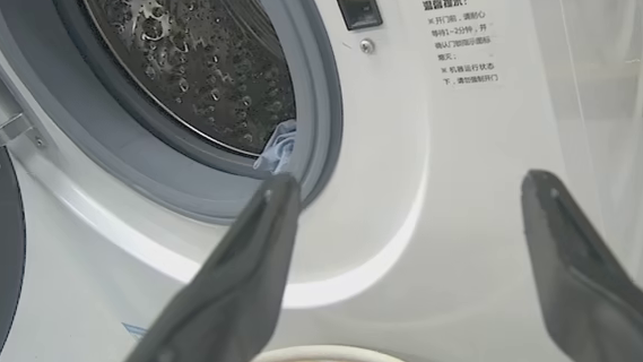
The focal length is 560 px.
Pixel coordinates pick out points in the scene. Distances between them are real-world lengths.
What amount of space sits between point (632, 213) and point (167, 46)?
0.485m

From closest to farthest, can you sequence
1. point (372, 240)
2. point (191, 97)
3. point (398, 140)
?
1. point (398, 140)
2. point (372, 240)
3. point (191, 97)

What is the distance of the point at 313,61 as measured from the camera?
33.8 cm

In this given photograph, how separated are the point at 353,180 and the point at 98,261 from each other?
15.07 inches

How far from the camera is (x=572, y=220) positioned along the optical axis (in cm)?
8.7

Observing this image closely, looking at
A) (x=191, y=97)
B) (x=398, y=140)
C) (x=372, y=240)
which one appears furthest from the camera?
(x=191, y=97)

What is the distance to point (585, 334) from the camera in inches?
2.98

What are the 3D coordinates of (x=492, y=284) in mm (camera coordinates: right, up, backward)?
(110, -67, -361)

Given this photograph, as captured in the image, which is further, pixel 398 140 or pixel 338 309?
pixel 338 309

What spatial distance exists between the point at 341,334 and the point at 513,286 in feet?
0.614

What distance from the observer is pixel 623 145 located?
1.370ft

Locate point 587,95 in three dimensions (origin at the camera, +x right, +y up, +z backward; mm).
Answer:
(158, 50, -313)

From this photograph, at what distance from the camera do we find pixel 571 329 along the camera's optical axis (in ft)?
0.262

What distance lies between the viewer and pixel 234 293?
0.083 m

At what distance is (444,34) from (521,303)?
19.3 centimetres

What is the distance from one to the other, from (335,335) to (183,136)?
0.779ft

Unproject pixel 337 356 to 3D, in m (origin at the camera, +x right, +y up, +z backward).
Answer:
(0.015, -0.143, -0.486)

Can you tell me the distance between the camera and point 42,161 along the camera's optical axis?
1.964 ft

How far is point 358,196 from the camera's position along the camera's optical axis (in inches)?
15.92

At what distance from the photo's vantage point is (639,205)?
49.2 centimetres

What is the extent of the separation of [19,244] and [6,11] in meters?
0.218

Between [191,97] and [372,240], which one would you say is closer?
[372,240]
